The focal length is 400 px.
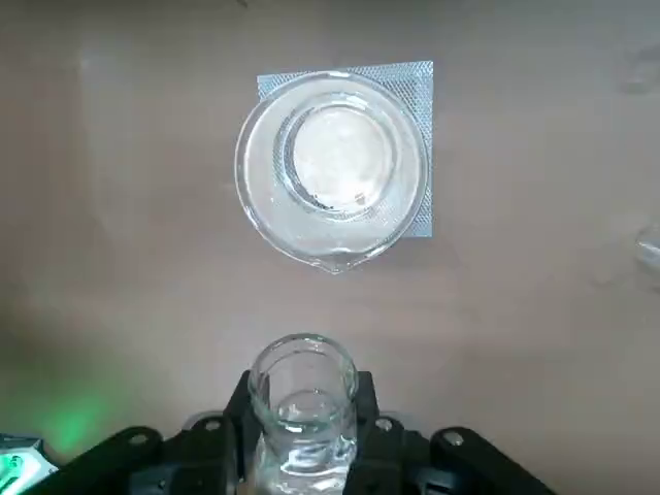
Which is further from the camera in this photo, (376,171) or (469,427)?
(469,427)

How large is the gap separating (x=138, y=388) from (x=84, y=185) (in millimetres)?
276

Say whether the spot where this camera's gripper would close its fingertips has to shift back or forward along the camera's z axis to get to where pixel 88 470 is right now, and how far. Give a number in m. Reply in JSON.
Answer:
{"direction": "back", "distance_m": 0.066}

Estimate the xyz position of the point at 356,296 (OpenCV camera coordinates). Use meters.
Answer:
(0.030, 0.056, 0.477)

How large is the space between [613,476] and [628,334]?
215 mm

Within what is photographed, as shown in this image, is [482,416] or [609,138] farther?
[482,416]

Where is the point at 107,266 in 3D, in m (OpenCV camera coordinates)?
(-0.274, 0.021, 0.486)

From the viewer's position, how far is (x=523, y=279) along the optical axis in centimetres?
45.7

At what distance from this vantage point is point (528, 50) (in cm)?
38.6

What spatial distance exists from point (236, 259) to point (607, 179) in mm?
416

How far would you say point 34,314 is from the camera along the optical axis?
514 mm

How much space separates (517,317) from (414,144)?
36.1cm

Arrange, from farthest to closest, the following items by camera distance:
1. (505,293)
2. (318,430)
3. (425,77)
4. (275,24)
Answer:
(505,293)
(275,24)
(425,77)
(318,430)

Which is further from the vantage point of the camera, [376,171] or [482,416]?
[482,416]

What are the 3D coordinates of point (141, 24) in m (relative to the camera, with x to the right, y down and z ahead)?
(-0.192, -0.228, 0.401)

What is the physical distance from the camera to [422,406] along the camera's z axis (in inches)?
20.39

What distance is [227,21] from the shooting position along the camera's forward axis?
39.6cm

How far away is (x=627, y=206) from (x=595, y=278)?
8.5 cm

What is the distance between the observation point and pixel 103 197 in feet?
1.508

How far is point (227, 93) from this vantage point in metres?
0.416

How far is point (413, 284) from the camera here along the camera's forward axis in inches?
18.39

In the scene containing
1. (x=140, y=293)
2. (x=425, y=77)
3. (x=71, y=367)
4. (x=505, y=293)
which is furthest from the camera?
(x=71, y=367)

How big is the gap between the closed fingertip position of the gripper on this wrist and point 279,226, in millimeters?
85

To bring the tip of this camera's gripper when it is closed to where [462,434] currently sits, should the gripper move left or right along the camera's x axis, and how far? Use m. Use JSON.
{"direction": "right", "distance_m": 0.042}

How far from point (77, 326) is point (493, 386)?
0.539m

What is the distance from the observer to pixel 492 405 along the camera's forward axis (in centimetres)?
51.0

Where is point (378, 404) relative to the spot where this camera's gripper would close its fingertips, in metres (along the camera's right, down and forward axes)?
(0.071, 0.149, 0.366)
